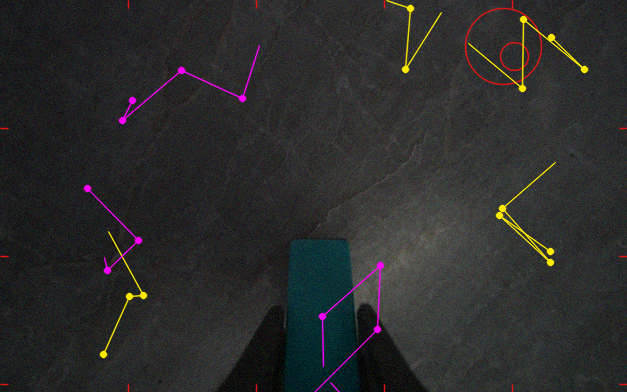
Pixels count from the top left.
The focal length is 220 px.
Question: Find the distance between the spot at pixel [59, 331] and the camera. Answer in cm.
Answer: 11.0 cm.

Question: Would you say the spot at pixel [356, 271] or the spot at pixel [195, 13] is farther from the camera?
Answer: The spot at pixel [356, 271].

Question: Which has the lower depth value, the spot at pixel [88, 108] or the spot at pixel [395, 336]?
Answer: The spot at pixel [88, 108].

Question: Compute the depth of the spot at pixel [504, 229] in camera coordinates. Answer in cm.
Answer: 11.5 cm.

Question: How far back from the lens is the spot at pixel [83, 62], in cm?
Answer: 8.7 cm.

